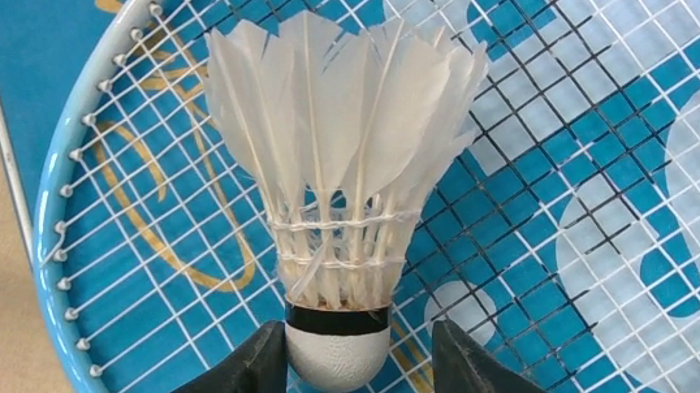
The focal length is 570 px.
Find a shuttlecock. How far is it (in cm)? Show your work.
Pixel: (337, 106)
Edge pixels: (319, 387), (349, 33)
Size in the image = sqrt((349 - 319)^2 + (387 - 33)^2) = 355 px
Physical size: about 8.0 cm
Distance = focal length * physical size / size in the image = 570 * 8.0 / 355 = 12.8 cm
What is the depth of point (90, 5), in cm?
17.5
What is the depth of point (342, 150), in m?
0.12
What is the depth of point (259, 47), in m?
0.12
